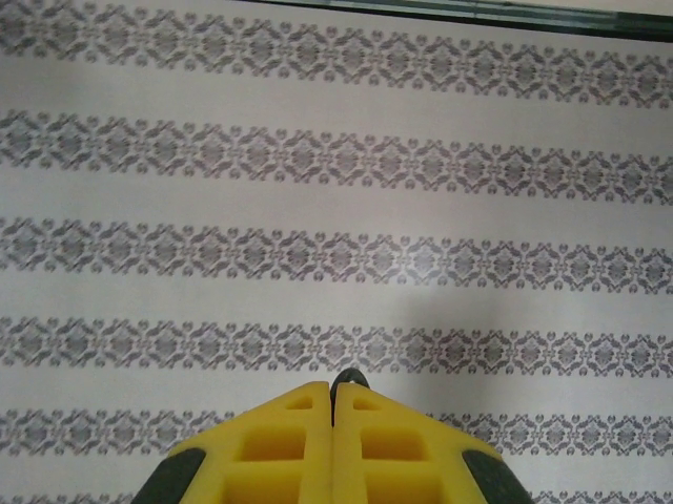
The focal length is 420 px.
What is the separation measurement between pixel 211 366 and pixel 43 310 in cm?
23.6

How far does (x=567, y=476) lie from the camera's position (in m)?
0.663

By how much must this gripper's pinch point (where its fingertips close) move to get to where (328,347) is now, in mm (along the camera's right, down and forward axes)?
(-2, 98, 504)

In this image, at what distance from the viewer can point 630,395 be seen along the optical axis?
25.46 inches

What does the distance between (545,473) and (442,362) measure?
265mm

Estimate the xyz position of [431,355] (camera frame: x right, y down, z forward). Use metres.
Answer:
(0.152, 0.148, 0.613)

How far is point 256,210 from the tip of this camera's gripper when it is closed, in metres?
0.486

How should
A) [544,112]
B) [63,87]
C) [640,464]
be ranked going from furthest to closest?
[640,464], [544,112], [63,87]

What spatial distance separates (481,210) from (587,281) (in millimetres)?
201

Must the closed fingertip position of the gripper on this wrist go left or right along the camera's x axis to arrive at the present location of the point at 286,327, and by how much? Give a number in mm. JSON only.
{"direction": "left", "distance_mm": 62}

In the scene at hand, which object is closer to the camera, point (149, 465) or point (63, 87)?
point (63, 87)

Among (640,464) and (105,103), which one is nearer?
(105,103)

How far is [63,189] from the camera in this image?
530mm

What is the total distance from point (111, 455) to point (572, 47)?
868 mm

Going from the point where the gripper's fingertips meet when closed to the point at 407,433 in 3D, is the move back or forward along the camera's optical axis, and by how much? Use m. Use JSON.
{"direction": "back", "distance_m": 0.021}

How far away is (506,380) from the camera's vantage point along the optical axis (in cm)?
62.9

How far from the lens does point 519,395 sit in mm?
634

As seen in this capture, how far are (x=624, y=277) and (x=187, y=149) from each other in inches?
25.86

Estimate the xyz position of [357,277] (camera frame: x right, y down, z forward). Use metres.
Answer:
(0.039, 0.031, 0.587)

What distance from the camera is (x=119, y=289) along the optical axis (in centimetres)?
55.7

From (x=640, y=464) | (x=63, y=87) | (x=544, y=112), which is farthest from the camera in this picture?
(x=640, y=464)

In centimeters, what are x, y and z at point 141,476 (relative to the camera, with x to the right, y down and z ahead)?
(-27.7, 32.5, 60.2)

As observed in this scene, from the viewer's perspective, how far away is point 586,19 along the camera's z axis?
1.853 feet

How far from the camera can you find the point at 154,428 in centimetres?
59.3

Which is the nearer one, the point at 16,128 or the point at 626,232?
the point at 16,128

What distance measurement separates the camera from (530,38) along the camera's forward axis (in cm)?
55.7

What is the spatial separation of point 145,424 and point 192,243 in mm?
275
